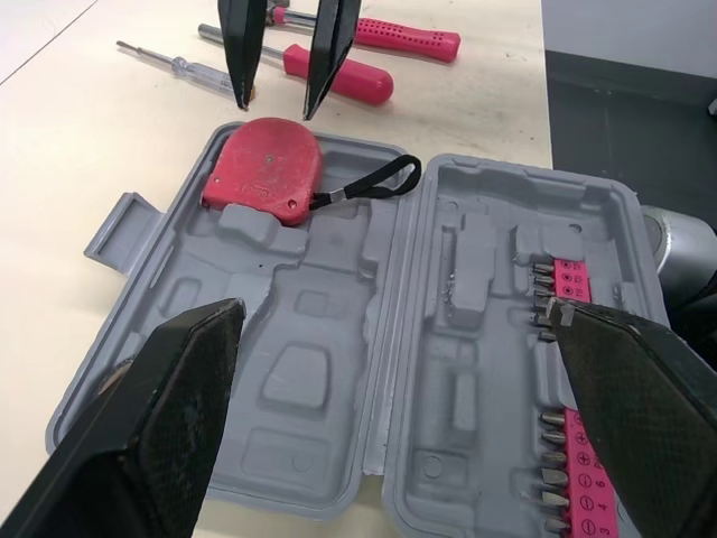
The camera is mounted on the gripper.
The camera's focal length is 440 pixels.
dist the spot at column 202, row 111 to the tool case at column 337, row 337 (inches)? Just about 8.1 in.
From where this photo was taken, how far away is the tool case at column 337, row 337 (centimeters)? Somewhere near 20.2 cm.
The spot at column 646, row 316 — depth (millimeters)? The spot at column 646, row 316 sits about 200 mm away.
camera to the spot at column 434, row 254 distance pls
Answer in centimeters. Looks like 21.8 cm.
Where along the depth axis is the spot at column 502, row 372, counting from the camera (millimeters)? Depth: 193 mm.
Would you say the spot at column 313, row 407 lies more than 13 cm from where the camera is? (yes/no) Yes
